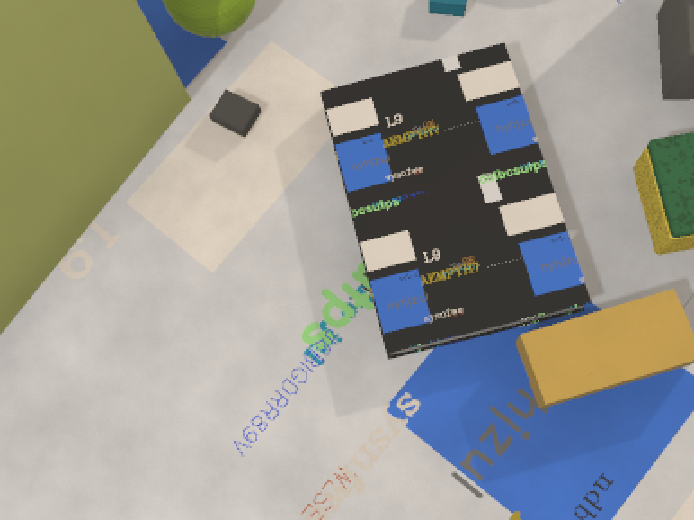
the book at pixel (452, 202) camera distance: 477 millimeters
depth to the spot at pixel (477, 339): 470 millimeters
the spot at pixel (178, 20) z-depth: 521 millimeters
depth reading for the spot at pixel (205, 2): 503 millimeters
